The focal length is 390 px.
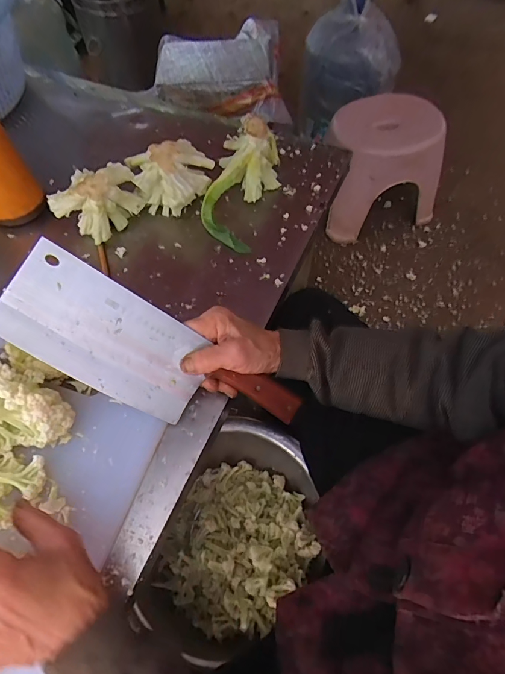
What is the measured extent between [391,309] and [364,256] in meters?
0.21

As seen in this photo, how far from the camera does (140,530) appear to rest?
359mm

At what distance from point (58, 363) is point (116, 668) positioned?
0.23 meters

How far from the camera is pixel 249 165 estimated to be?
0.54 metres

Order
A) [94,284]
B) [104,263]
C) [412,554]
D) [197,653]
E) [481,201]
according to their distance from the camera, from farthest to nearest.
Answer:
[481,201] > [197,653] > [104,263] > [94,284] > [412,554]

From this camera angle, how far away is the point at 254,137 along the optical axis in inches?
20.32

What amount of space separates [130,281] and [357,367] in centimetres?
30.9

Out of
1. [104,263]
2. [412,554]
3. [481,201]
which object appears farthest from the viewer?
[481,201]

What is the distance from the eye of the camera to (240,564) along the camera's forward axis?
714 millimetres

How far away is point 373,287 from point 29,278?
986 mm

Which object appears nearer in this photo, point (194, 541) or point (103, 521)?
point (103, 521)

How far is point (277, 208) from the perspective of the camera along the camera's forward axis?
56.7 cm

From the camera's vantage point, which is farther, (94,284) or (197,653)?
(197,653)

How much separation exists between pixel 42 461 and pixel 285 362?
250 mm

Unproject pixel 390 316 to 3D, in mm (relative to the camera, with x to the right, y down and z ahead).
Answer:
(381, -56, 1072)

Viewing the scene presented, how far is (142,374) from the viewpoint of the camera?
372 millimetres

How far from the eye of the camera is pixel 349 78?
3.963 feet

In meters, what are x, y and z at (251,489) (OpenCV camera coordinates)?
(-0.002, 0.325, 0.824)

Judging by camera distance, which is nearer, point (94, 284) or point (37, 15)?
point (94, 284)

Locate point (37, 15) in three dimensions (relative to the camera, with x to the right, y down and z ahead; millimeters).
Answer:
(-764, -1137, 1374)

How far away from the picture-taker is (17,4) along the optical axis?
135.9cm

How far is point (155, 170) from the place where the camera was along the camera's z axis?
50.2 centimetres

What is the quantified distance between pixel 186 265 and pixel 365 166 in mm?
751
